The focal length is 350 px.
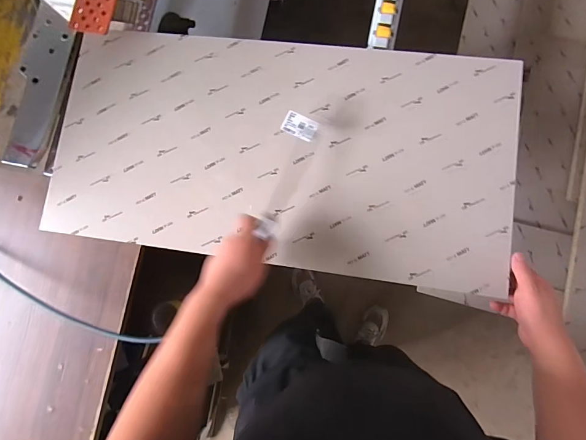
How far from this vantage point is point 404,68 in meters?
0.618

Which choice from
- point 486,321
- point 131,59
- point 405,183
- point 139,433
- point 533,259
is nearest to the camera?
point 139,433

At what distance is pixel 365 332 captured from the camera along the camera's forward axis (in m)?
1.401

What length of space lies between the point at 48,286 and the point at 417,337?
1324mm

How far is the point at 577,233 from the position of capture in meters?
0.888

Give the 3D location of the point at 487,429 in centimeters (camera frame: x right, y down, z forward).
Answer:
(74.7, 79.9, 139.8)

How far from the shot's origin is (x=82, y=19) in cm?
64.4

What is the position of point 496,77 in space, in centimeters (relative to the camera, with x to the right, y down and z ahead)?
(35.8, -25.1, 60.4)

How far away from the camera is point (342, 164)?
0.622 m

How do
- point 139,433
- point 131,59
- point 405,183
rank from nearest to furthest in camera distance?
point 139,433
point 405,183
point 131,59

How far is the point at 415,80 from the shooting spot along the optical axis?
24.18 inches

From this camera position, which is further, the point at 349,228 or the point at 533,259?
the point at 533,259

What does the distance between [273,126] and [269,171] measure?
83 mm

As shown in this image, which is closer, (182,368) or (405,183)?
(182,368)

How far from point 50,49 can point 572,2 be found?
1.357 meters

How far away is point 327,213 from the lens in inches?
24.27

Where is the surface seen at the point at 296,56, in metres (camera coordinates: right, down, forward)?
(0.007, -0.307, 0.644)

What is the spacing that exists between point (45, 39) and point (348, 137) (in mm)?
641

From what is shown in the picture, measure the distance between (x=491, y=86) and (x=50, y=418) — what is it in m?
0.988

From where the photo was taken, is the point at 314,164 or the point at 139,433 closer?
the point at 139,433

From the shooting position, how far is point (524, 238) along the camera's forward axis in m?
0.956

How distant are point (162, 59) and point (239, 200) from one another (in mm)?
320

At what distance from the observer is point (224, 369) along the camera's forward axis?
56.13 inches
